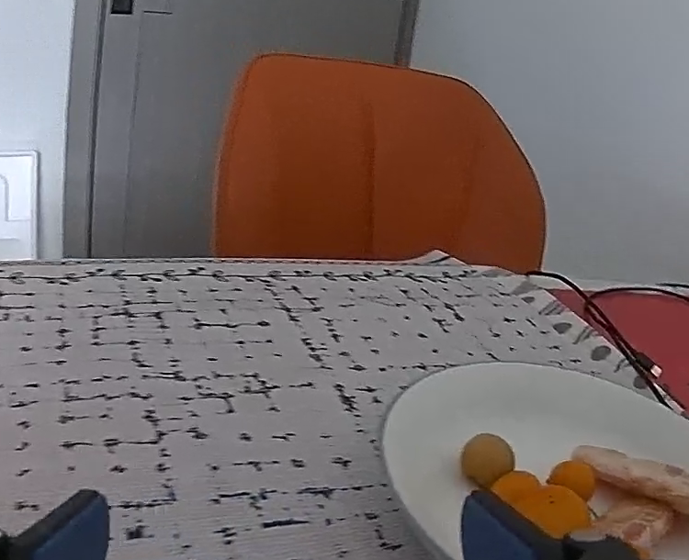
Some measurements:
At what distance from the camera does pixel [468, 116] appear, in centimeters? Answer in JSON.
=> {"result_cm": 91.8}
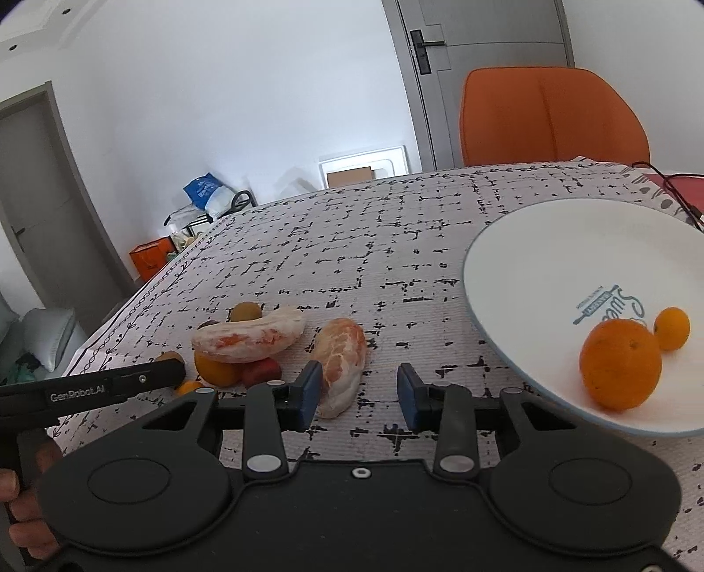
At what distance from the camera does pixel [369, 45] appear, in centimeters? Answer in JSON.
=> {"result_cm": 125.6}
